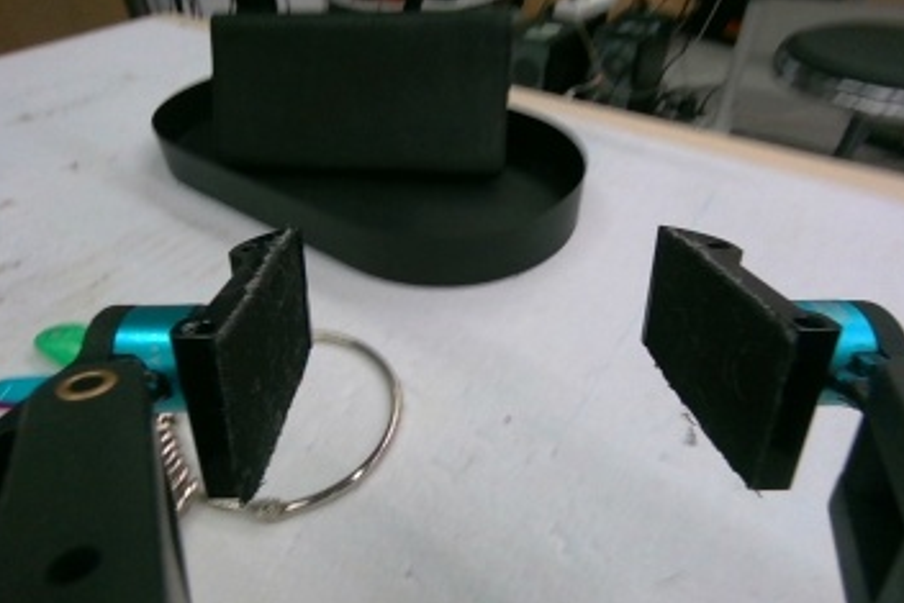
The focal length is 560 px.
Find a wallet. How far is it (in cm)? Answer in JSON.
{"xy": [353, 91], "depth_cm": 33.5}
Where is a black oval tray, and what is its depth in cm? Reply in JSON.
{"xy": [419, 242], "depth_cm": 25.1}
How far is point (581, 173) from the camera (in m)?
0.298
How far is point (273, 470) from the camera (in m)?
0.195
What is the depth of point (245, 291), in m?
0.085
